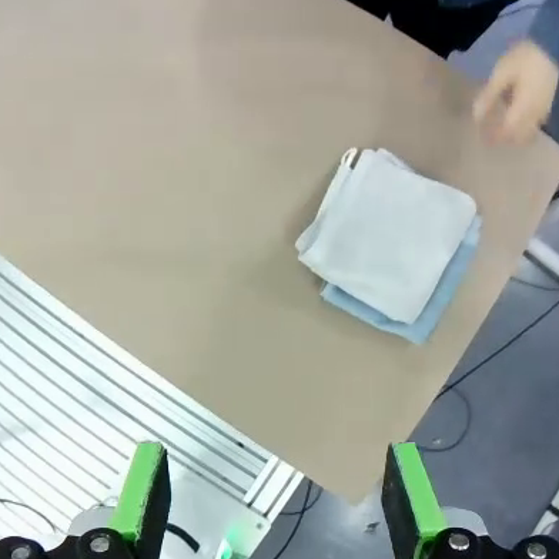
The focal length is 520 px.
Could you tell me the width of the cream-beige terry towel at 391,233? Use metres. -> Around 0.177 metres.
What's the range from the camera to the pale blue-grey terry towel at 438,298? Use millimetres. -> Around 626 millimetres.
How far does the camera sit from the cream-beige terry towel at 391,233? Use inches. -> Around 25.3 inches.
